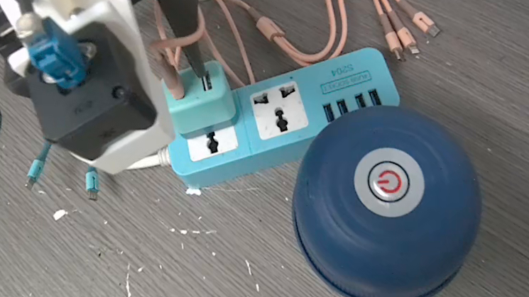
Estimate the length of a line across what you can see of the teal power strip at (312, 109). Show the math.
Actual size ≈ 15.5 cm
Endpoints: (169, 156), (393, 83)
Size in pixels = √((393 - 169)² + (156 - 83)²) = 236 px
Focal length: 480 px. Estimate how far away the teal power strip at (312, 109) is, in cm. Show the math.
Distance = focal length · actual size / size in pixels = 480 · 15.5 / 236 = 31.5 cm
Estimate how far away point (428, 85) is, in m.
0.341
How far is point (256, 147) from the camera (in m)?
0.315
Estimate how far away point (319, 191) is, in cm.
21.6
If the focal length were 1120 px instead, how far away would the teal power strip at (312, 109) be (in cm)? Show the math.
Distance = focal length · actual size / size in pixels = 1120 · 15.5 / 236 = 73.6 cm
